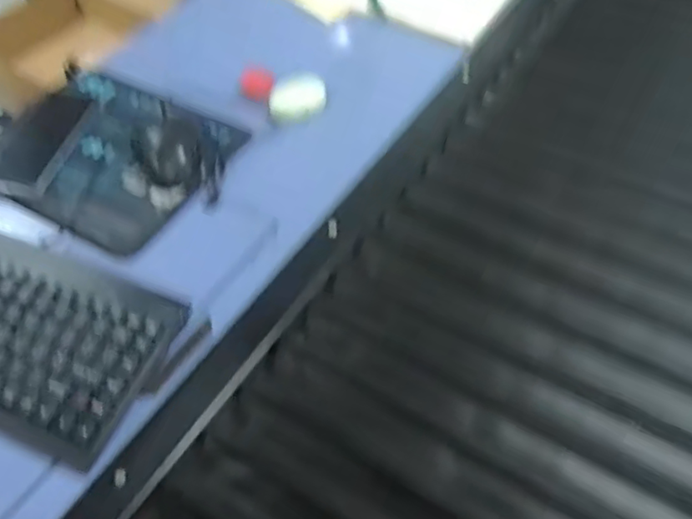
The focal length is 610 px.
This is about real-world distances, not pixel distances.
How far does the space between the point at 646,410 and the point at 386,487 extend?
194mm

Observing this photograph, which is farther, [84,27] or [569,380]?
[84,27]

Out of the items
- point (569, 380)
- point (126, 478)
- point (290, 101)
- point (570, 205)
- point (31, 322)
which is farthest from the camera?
point (290, 101)

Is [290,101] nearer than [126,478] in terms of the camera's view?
No

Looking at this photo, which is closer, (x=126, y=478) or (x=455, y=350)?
(x=126, y=478)

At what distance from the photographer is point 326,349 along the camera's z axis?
0.498 meters

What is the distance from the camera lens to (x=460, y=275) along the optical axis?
55.4cm

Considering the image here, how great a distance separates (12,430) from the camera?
40.2 cm

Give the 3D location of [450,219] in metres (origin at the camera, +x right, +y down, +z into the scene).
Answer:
(0.093, -0.035, 0.588)

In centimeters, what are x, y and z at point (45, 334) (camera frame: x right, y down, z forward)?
(-23.1, 5.7, 44.1)

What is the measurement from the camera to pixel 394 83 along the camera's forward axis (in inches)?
27.81

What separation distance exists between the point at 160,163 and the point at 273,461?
12.18 inches

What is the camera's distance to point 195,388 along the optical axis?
0.448m

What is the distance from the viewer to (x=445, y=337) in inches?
20.48

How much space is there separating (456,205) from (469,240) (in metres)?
0.040

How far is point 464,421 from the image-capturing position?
0.475 m

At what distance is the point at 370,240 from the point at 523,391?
180mm

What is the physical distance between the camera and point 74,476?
395mm

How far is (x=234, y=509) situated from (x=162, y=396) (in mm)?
97

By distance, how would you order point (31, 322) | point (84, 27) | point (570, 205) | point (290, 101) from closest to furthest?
point (31, 322) < point (570, 205) < point (290, 101) < point (84, 27)

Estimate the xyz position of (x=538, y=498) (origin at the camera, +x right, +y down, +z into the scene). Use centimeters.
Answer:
(13.0, 16.5, 43.4)

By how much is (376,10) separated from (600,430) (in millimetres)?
559

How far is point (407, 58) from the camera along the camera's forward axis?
72.8 centimetres
